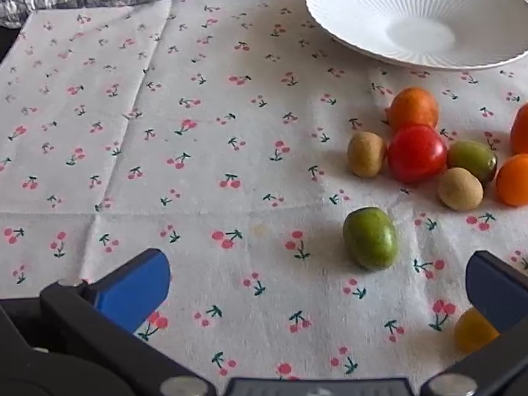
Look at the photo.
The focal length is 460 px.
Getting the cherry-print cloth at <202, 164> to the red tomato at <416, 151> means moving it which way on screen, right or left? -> right
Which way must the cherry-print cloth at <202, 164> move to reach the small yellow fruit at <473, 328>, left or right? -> right
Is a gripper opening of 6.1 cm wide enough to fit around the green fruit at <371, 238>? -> yes
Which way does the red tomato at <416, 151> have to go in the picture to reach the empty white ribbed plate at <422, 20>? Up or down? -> up
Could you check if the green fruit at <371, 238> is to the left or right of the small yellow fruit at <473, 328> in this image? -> left
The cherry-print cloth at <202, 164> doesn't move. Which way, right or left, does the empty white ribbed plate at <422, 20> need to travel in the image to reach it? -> left
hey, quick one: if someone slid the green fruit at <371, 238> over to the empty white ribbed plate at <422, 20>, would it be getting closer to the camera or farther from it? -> farther
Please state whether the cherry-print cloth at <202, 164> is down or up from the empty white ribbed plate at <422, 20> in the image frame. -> down
